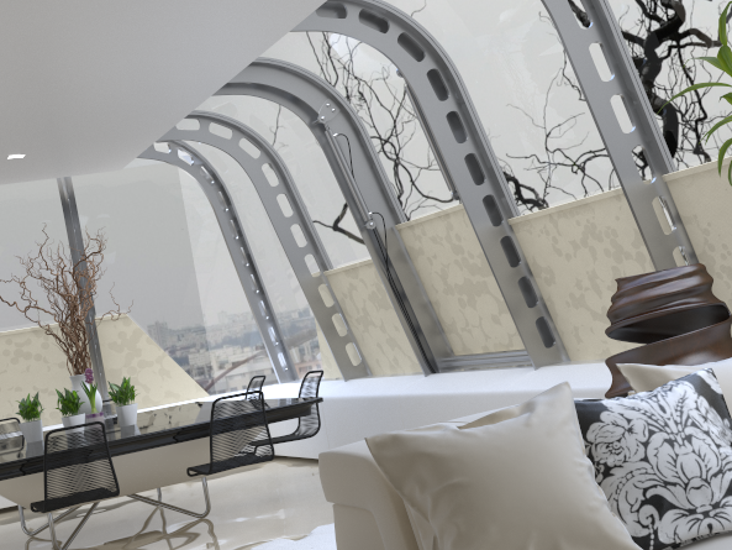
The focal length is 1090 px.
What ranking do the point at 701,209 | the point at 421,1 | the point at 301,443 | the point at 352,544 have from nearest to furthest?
the point at 352,544 < the point at 701,209 < the point at 421,1 < the point at 301,443

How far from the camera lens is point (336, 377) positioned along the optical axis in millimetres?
10777

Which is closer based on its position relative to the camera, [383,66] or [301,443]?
[383,66]

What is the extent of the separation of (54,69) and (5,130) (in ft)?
4.90

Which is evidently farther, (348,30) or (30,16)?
(348,30)

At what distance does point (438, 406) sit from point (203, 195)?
434 cm

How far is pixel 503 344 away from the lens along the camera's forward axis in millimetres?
7909

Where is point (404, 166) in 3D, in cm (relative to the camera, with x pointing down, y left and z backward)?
(-80, -29, -815)

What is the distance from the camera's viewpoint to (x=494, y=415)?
9.78 ft

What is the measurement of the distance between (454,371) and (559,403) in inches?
215

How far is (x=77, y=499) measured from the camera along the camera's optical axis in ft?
21.6

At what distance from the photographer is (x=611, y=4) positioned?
5706mm

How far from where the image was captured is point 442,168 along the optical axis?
7.19m

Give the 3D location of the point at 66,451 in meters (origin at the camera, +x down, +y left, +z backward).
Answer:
(1.03, 1.74, -6.52)

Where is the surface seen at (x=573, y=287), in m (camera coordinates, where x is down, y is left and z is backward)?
(0.08, -1.32, -6.90)

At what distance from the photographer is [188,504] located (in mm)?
9007

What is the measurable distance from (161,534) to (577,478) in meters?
5.49

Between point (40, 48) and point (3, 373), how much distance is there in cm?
596

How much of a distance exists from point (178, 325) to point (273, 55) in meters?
4.23

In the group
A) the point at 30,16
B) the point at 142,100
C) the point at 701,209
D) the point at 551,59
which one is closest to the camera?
the point at 30,16

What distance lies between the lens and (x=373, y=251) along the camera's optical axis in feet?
27.9

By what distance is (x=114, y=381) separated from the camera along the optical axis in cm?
1138

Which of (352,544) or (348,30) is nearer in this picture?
(352,544)
